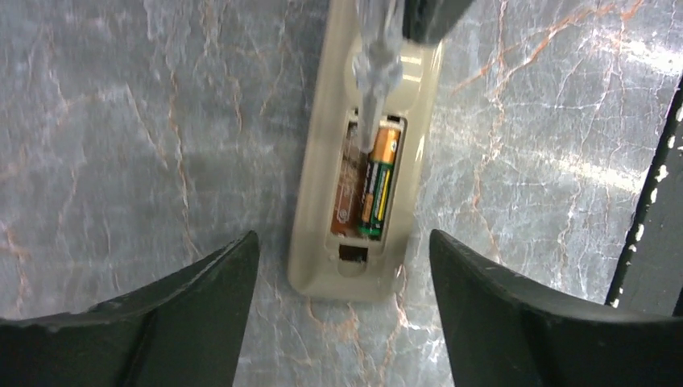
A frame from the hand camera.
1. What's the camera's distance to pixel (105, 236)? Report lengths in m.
It's about 0.143 metres away.
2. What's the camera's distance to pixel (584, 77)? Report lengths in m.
It's about 0.169 metres away.
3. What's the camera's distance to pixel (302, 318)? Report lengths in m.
It's about 0.161 metres away.
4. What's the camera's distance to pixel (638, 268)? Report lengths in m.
It's about 0.187 metres away.
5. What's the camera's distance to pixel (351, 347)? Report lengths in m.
It's about 0.166 metres away.
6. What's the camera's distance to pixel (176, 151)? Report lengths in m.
It's about 0.144 metres away.
